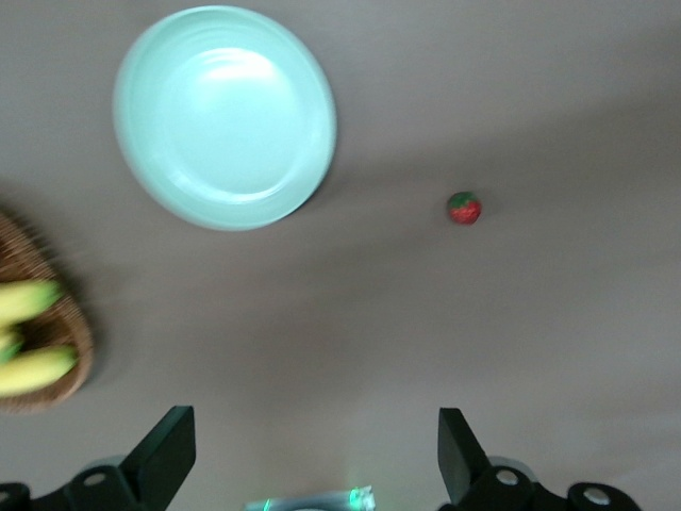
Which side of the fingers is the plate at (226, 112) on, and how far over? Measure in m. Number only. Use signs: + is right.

-0.104

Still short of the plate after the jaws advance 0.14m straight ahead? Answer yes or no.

Yes.

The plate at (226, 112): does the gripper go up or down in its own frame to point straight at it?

up

